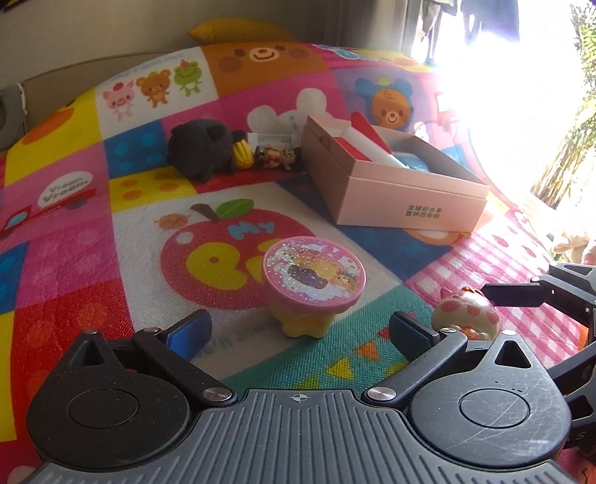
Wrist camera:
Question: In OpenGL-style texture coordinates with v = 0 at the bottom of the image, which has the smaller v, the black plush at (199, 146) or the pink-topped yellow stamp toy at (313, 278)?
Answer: The pink-topped yellow stamp toy.

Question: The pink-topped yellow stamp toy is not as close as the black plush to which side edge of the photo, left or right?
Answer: Left.

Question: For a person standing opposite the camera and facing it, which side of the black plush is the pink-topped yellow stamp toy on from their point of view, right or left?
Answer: Left.

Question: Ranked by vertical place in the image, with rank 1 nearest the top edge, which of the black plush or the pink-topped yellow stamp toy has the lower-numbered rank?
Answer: The black plush.

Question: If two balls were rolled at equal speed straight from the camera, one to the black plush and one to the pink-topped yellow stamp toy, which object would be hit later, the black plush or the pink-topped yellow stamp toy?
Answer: The black plush.

